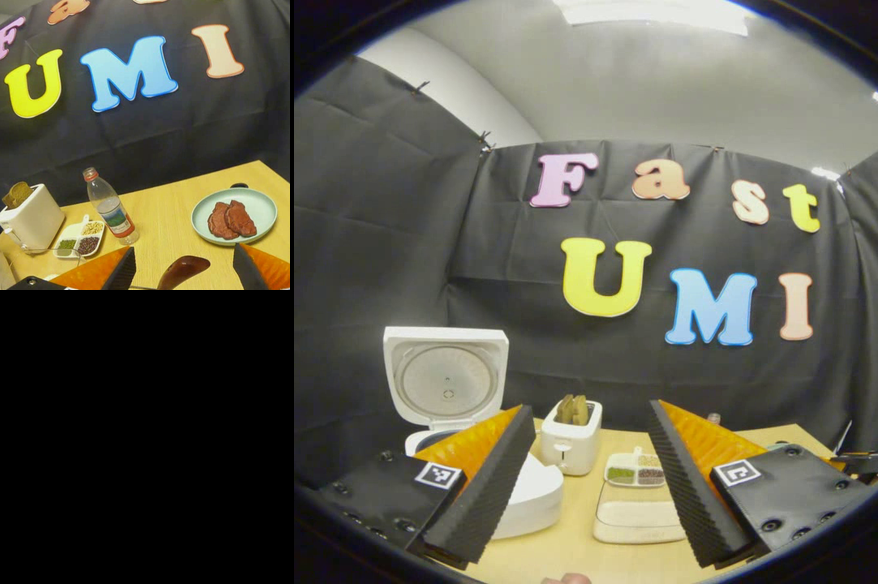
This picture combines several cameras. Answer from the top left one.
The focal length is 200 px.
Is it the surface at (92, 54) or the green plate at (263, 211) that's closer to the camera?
The green plate at (263, 211) is nearer.

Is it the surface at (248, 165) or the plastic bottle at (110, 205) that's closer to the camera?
The plastic bottle at (110, 205) is nearer.

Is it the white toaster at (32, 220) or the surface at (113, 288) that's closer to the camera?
The surface at (113, 288) is nearer.

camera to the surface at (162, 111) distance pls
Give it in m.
Roughly 0.715 m from the viewpoint.

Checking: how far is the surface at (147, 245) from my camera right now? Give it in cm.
Somewhere near 39.3 cm.

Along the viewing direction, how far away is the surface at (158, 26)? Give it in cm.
Approximately 67.0 cm.

